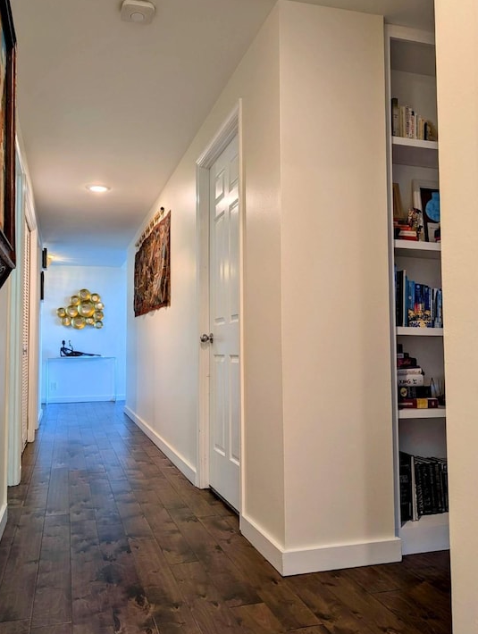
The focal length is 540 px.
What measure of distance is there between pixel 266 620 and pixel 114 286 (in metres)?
7.79

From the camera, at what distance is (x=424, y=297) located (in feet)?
8.13

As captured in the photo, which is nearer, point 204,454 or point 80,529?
point 80,529

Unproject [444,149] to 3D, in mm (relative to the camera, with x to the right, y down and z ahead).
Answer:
(444, -362, 1191)

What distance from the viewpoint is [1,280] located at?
190cm

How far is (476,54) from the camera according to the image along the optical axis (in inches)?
42.8

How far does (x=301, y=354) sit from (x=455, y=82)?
1203 millimetres

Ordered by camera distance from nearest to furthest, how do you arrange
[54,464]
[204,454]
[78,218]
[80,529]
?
[80,529] → [204,454] → [54,464] → [78,218]

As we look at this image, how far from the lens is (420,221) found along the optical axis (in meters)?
2.54

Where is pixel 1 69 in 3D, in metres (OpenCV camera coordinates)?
(-0.80, -0.84, 1.81)

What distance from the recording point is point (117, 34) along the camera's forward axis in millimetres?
2366

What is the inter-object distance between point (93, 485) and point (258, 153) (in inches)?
90.4

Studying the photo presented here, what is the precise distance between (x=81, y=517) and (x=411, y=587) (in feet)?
5.37

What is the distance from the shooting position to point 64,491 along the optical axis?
10.7ft

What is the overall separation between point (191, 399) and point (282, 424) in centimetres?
155

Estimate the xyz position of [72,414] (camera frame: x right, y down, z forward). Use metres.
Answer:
(-2.16, 1.27, 7.01)

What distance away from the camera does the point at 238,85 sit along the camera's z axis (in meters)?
2.70

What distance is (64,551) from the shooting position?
2.31 metres

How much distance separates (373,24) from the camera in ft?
7.63

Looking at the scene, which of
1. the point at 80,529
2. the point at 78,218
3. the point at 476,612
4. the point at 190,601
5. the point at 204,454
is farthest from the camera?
the point at 78,218

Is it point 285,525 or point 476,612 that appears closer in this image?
point 476,612

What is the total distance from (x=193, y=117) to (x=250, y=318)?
1.49 m

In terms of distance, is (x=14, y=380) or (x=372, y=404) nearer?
(x=372, y=404)
